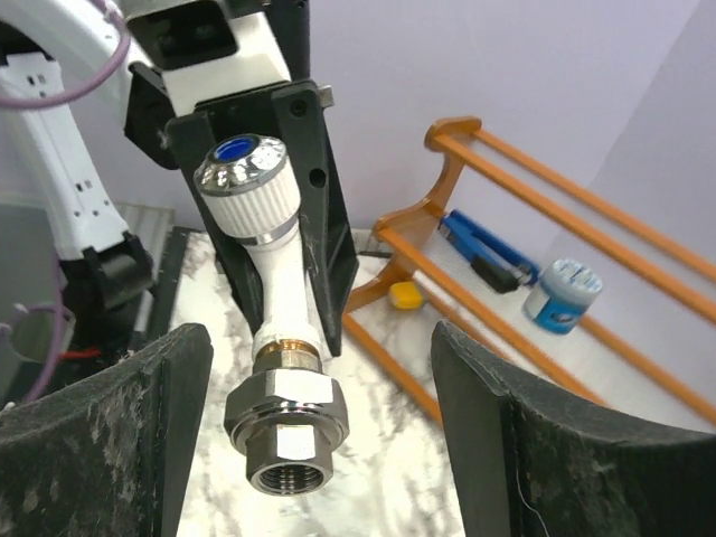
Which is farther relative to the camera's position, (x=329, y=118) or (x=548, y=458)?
(x=329, y=118)

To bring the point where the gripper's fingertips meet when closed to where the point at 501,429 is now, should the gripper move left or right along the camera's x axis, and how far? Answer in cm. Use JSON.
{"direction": "right", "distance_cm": 3.7}

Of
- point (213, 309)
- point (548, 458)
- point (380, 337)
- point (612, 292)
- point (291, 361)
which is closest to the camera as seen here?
point (548, 458)

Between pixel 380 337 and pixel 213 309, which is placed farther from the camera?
pixel 380 337

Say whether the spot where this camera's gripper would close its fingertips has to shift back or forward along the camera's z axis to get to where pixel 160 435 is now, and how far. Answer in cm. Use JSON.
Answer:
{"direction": "back", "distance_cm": 4.4}

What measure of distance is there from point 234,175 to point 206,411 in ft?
1.46

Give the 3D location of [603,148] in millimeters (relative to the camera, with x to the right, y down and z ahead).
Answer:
(439, -216, 887)

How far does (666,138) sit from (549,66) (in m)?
0.22

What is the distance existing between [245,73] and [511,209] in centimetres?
79.9

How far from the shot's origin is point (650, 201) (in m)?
0.80

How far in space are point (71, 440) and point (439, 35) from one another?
757 millimetres

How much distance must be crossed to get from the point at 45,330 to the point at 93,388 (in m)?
0.58

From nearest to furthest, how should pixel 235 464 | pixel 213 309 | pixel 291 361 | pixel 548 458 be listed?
pixel 548 458 < pixel 291 361 < pixel 235 464 < pixel 213 309

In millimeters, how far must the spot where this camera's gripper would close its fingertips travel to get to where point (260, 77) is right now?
136

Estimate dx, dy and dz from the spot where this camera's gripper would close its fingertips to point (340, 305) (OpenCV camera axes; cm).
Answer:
(0.3, -0.1, 9.0)

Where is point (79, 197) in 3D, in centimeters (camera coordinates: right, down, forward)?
(-27.8, -7.1, 47.0)

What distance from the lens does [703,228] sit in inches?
28.24

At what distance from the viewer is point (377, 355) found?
2.192 feet

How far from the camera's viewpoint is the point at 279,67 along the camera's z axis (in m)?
0.23

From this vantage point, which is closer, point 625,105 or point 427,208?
point 427,208

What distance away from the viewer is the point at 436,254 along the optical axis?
2.178 feet

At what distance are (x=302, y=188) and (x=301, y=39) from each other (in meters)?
0.12

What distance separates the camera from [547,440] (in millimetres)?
68

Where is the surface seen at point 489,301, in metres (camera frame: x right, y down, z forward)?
(0.162, 0.041, 0.611)

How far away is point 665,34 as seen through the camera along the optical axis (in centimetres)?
77.3

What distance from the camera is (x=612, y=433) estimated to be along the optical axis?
6.6cm

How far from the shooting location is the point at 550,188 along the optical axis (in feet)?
1.95
